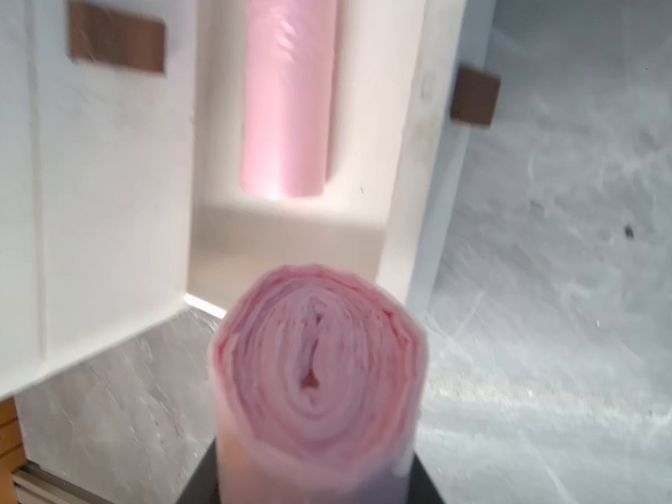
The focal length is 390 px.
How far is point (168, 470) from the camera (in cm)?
38.4
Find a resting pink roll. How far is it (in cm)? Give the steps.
Position in the image: (290, 61)
Opposite edges: (246, 52), (334, 56)
Size in the image = √((334 - 246)² + (56 - 52)²) = 88 px
Real size ≈ 4.6 cm
Depth = focal length · real size / size in the image = 390 · 4.6 / 88 = 20.4 cm
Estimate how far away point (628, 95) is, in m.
0.176
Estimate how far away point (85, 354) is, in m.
0.177
